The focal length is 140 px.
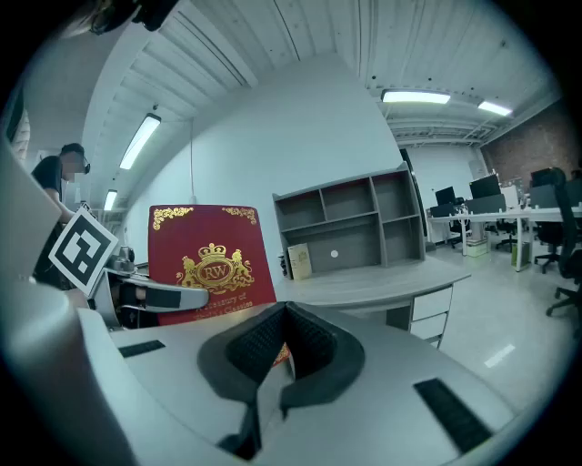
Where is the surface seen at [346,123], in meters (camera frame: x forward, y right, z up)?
(0.834, 0.419, 0.825)

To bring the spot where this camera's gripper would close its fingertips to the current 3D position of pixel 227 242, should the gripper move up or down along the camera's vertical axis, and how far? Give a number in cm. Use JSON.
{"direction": "up", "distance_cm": 3.8}

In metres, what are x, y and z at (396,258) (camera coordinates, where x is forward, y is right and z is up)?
(0.771, 0.699, -0.168)

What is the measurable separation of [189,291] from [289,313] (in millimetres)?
122

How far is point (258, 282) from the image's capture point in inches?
8.29

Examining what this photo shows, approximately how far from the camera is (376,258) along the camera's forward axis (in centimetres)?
81.9

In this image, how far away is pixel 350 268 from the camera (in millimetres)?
877

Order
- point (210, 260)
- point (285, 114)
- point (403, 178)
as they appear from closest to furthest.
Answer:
point (210, 260) → point (403, 178) → point (285, 114)

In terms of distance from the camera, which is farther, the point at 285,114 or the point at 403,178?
the point at 285,114

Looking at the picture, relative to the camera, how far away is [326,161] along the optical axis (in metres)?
0.897

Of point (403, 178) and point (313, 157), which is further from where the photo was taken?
point (313, 157)

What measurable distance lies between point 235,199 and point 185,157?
1123mm

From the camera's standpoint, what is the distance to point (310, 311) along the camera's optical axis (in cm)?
8.8

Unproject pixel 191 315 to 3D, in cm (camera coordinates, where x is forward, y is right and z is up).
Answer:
(13.1, -12.2, -10.1)

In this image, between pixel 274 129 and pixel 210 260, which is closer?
pixel 210 260

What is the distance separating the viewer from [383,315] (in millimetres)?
496

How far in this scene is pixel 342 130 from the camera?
0.849m

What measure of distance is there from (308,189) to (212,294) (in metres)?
0.767

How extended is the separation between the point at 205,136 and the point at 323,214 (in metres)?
1.619

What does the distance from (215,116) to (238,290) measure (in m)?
1.997

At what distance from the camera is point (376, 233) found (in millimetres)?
790

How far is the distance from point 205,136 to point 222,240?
1789mm

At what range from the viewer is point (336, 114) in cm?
85.3

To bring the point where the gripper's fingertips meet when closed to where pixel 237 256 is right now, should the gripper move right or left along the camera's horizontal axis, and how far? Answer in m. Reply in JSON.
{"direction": "left", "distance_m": 0.074}

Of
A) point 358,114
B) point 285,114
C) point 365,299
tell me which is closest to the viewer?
point 365,299

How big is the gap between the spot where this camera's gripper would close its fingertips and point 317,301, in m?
0.490

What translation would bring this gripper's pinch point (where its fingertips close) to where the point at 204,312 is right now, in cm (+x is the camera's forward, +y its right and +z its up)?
(3.7, -10.4, -4.9)
